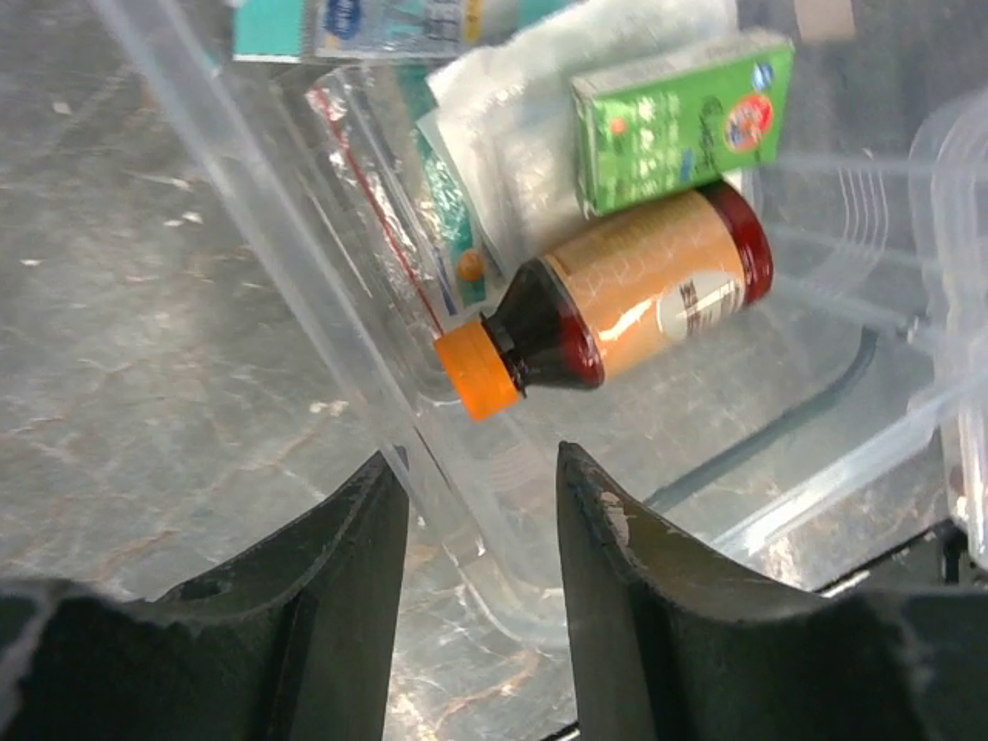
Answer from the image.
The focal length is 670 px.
Question: Is the brown bottle narrow enough to fit between gripper fingers that open to 2 cm?
Answer: Nope.

Question: Quick one: the green carton seen at [680, 122] narrower than 2 cm?
Answer: Nope.

Question: With the gripper camera fixed, should the green carton seen at [680, 122] be shifted right or left to centre it horizontally?
Answer: Left.

Question: Moving the brown bottle toward the green carton seen at [680, 122]: up or down, as seen in the picture?
Answer: Up.

